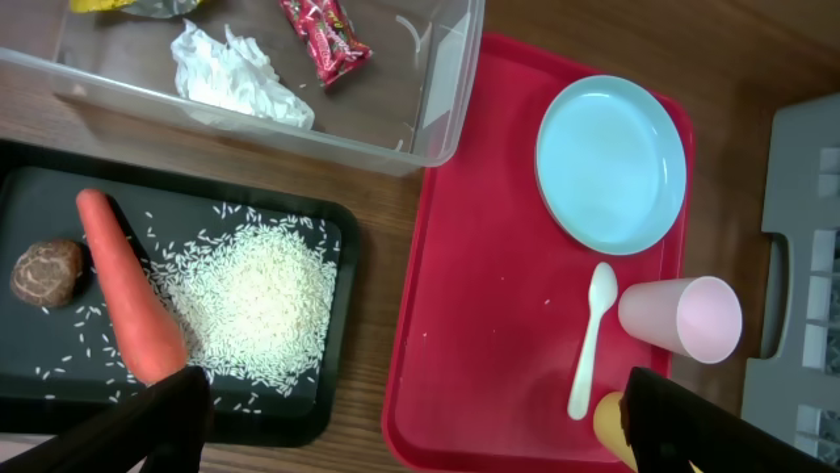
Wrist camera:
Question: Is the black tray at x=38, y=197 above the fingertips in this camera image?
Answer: yes

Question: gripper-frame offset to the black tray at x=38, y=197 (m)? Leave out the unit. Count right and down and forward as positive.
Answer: [-0.281, 0.038, 0.220]

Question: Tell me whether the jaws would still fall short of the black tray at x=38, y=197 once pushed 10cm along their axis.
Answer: yes

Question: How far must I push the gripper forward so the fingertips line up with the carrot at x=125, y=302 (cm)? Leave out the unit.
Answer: 17.2

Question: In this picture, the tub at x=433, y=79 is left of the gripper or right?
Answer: right

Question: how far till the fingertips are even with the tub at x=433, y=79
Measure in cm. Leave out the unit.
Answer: 33.2

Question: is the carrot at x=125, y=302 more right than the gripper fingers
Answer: no

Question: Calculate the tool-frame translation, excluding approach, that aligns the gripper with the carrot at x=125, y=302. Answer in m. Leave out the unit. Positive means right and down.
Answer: [-0.205, 0.097]

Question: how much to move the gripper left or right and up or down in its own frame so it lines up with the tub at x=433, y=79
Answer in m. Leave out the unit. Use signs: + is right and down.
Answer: [0.011, -0.032]

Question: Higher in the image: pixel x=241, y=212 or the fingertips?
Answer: pixel x=241, y=212

